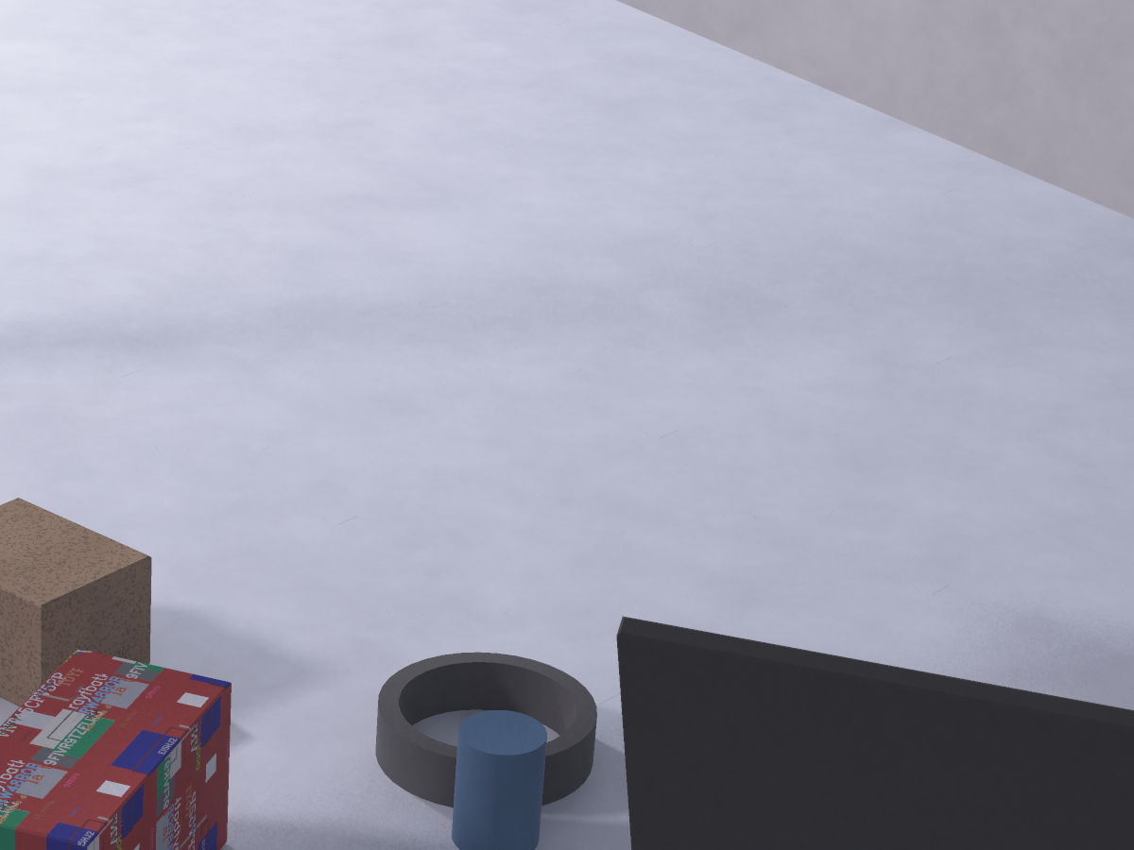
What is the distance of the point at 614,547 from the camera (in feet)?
4.880

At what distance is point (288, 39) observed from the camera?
220.6 centimetres

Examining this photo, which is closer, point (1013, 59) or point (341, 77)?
point (341, 77)

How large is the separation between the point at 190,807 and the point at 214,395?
0.481 m

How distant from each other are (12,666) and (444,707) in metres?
0.188

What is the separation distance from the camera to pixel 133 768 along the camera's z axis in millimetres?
1124

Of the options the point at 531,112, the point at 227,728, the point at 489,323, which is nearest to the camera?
the point at 227,728

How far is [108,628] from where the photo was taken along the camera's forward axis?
1.316m

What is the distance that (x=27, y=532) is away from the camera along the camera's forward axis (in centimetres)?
133.7

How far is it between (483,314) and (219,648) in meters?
0.432

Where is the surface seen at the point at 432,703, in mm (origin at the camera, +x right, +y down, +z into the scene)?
(-59, 122, 1321)

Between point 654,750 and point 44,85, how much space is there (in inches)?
45.97

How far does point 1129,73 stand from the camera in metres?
3.502

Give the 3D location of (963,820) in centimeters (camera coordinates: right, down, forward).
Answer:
(13.2, 13.2, 100.8)

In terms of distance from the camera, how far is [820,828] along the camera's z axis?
40.76 inches

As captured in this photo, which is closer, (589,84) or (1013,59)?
(589,84)

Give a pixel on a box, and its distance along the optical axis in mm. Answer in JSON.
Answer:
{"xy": [65, 597], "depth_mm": 1287}

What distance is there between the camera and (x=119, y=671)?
1.189 m
